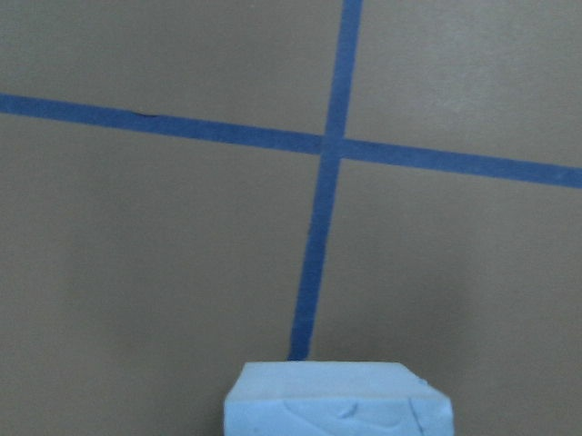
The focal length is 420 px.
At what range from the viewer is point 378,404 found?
0.393ft

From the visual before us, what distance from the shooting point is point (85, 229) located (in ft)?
0.654

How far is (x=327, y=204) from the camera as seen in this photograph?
19.9 centimetres

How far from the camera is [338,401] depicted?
0.394 feet

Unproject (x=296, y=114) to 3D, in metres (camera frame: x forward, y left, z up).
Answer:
(0.201, -0.003, 0.049)

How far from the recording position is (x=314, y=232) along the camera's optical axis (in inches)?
7.77

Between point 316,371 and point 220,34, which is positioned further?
point 220,34

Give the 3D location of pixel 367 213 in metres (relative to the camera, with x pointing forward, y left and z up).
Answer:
(0.197, -0.037, 0.002)

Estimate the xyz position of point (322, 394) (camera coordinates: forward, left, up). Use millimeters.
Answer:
(123, -10, -52)

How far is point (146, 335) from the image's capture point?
195 mm

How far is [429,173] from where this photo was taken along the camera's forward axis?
199 millimetres

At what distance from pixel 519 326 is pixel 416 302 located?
47 mm

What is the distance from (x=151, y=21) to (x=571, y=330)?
245mm

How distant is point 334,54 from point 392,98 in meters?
0.036

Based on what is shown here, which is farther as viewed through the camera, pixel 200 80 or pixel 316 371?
pixel 200 80

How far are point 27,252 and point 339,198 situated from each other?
0.149 m

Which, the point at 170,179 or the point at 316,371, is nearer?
the point at 316,371

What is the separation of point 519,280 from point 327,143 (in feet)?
0.355

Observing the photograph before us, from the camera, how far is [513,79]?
0.660ft

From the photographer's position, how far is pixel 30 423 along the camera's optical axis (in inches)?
7.55

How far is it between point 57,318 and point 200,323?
0.067 m
